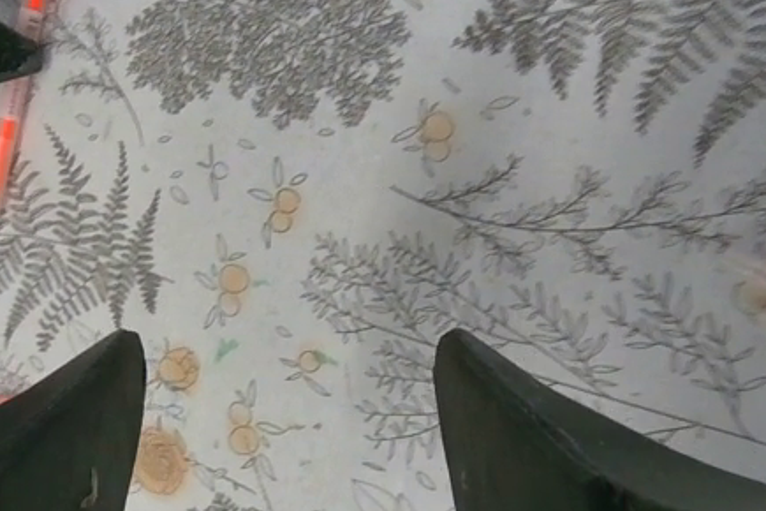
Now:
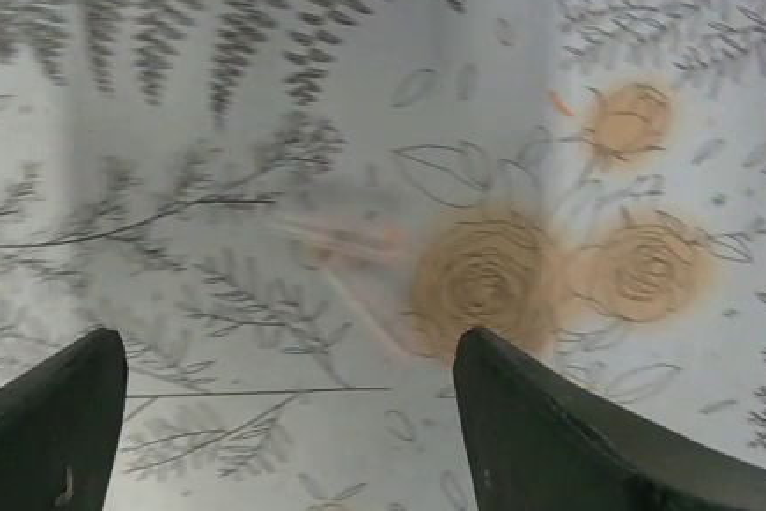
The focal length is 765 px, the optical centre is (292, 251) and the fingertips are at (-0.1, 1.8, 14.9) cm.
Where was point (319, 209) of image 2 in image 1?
out of view
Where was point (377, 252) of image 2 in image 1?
out of view
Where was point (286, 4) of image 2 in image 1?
out of view
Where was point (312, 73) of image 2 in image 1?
out of view
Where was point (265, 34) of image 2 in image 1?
out of view
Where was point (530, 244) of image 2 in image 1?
out of view
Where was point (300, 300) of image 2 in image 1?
[725, 339]
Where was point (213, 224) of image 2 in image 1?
[663, 248]
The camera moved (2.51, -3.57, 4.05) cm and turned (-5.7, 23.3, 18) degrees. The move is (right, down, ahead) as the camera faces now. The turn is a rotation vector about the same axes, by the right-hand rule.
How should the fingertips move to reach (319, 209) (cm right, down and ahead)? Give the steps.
Same point in image 1: out of view, so can't triangulate
Depth by eye ≈ 20.1 cm
Right of the camera = (x − centre x) × depth ÷ focal length = (319 − 292) × 20.1 ÷ 765 = 0.7 cm
Down from the camera = (y − centre y) × depth ÷ focal length = (209 − 251) × 20.1 ÷ 765 = -1.1 cm
From the fingertips = (right, down, depth) − fingertips = (0.7, -1.1, 20.1) − (-0.1, 1.8, 14.9) = (0.8, -2.9, 5.2) cm
Between the fingers? no
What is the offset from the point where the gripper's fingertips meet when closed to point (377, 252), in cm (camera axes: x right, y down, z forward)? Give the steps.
Same point in image 1: out of view, so can't triangulate
Depth by eye ≈ 20.2 cm
Right of the camera = (x − centre x) × depth ÷ focal length = (377 − 292) × 20.2 ÷ 765 = 2.2 cm
Down from the camera = (y − centre y) × depth ÷ focal length = (252 − 251) × 20.2 ÷ 765 = 0.0 cm
From the fingertips = (right, down, depth) − fingertips = (2.2, 0.0, 20.2) − (-0.1, 1.8, 14.9) = (2.3, -1.8, 5.3) cm
Between the fingers? no
